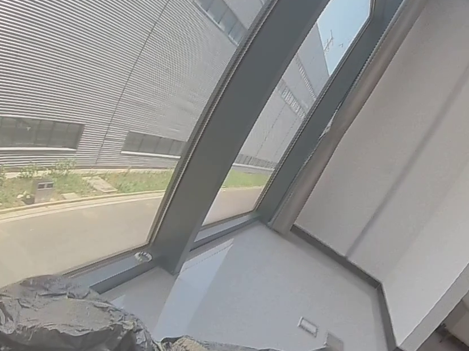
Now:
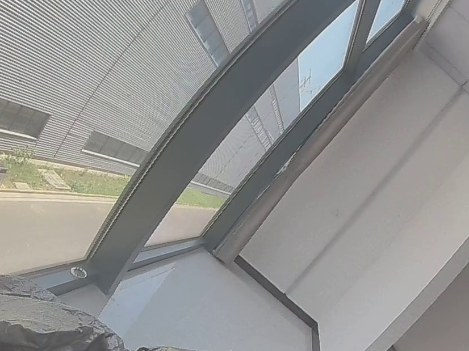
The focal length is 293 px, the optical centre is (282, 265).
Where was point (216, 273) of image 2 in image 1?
[274, 243]
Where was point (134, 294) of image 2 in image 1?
[199, 272]
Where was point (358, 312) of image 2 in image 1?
[422, 268]
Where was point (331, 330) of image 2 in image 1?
[396, 289]
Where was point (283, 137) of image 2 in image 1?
[319, 101]
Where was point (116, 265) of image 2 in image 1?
[177, 246]
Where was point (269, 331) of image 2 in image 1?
[334, 298]
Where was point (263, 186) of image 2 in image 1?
[307, 154]
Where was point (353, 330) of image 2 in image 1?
[418, 288]
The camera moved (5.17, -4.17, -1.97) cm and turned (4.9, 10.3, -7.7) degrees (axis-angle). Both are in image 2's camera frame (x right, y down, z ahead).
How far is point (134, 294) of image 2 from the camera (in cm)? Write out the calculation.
Match in image 1: (199, 272)
Lens distortion: too large to triangulate
Depth ≈ 133.3 cm
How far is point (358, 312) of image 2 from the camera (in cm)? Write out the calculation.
Match in image 1: (422, 268)
Lens distortion: too large to triangulate
Depth ≈ 223.8 cm
